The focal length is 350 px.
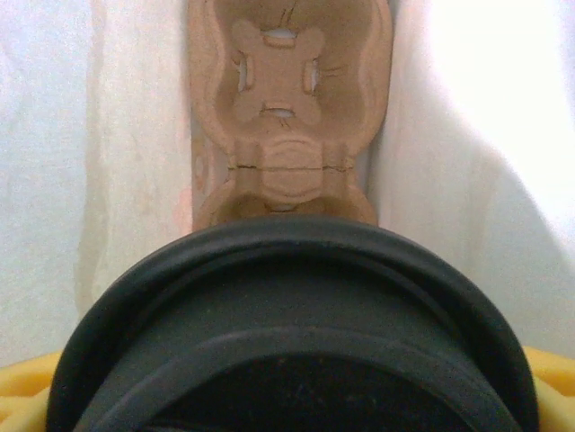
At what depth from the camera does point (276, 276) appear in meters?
0.06

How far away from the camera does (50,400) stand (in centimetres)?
5.9

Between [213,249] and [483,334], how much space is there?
5.4 cm

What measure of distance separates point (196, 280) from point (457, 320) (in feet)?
0.17

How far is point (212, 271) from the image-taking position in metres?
0.06

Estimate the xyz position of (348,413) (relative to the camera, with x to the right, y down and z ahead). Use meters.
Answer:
(0.009, 0.030, 0.054)

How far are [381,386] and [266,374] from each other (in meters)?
0.02

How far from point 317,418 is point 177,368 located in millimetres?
23

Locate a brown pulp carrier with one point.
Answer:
(287, 108)

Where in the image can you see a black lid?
[287, 297]

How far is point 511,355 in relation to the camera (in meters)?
0.07

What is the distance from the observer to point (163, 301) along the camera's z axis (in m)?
0.07

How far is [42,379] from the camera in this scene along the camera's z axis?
0.07m

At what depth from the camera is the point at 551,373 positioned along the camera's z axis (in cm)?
6.9

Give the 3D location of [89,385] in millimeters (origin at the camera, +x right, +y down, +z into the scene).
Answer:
(-36, 30, 64)

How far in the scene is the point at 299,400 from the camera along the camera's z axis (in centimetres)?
5.4
